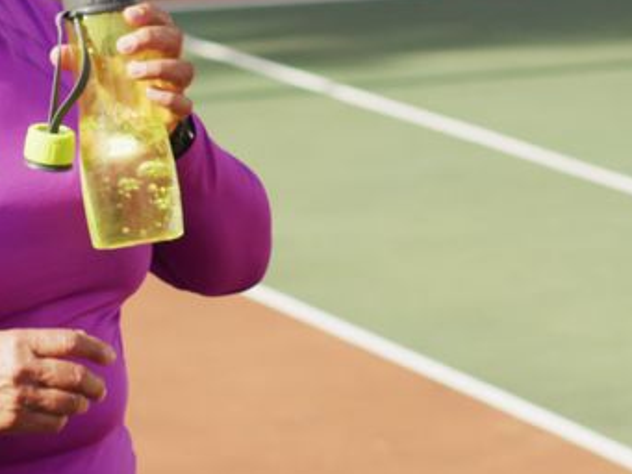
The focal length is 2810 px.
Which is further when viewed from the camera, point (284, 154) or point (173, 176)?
point (284, 154)

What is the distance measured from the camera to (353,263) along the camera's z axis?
9204mm

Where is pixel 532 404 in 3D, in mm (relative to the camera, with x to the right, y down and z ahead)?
(575, 445, 7535)

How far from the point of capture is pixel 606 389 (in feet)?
25.2

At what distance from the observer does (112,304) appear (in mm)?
3479

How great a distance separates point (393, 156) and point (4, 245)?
304 inches

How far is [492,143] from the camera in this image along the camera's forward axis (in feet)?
36.6

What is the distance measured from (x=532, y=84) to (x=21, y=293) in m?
9.28

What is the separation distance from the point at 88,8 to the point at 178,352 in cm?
512

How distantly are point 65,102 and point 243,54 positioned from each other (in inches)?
406

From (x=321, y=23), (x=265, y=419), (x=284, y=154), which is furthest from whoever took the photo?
(x=321, y=23)

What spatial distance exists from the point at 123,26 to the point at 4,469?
57 centimetres

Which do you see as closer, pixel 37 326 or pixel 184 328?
pixel 37 326

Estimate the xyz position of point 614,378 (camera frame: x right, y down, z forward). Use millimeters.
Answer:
(817, 388, 7782)

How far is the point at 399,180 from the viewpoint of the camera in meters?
10.5

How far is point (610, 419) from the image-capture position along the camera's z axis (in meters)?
7.38

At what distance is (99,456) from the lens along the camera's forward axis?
11.3ft

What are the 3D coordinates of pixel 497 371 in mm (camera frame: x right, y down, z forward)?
(505, 373, 7889)

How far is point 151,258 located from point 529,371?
4369mm

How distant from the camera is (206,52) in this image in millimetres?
13551

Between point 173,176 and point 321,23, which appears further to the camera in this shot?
point 321,23

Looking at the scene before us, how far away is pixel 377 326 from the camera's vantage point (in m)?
8.40

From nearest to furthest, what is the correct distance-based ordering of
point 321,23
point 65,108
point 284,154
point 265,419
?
point 65,108 → point 265,419 → point 284,154 → point 321,23
